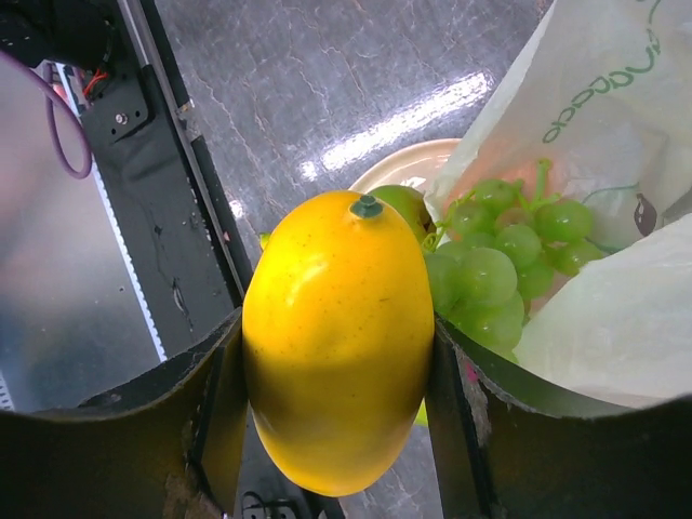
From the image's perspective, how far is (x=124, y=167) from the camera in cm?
44.7

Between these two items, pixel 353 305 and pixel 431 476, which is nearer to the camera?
pixel 353 305

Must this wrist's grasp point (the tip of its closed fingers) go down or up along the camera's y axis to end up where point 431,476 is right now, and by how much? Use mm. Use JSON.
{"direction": "down", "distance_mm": 164}

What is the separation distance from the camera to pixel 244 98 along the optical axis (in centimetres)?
37.8

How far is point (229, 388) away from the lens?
0.348 feet

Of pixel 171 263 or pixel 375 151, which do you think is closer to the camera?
pixel 375 151

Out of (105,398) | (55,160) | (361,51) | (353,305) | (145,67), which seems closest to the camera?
(105,398)

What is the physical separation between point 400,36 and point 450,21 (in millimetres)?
37

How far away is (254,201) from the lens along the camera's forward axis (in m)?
0.391

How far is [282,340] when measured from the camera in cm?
10.4

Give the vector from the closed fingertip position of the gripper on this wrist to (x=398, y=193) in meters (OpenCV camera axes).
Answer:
(0.036, -0.063, 0.117)

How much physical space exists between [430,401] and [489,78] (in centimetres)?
25.0

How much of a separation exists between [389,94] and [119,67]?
0.284 m

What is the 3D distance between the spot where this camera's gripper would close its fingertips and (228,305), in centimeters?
29.6

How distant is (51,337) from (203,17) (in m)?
0.450

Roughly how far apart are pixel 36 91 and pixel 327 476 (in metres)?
0.577

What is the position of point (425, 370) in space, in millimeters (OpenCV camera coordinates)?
(23, 31, 120)

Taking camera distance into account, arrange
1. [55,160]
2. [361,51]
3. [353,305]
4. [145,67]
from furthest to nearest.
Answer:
[55,160], [145,67], [361,51], [353,305]

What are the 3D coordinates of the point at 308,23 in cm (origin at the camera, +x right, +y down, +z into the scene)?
(-2.9, -19.3, 34.1)

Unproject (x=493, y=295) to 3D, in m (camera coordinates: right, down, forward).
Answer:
(0.054, 0.013, 0.153)

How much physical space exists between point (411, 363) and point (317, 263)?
38 millimetres

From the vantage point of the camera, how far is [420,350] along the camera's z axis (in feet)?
0.371

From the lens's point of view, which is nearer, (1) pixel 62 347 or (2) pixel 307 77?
(2) pixel 307 77

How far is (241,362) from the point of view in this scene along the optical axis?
0.390 ft

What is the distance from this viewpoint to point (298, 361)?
0.344ft

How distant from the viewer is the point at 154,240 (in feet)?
1.464

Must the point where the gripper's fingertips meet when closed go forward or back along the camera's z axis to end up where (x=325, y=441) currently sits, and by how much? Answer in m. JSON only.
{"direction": "back", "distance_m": 0.034}
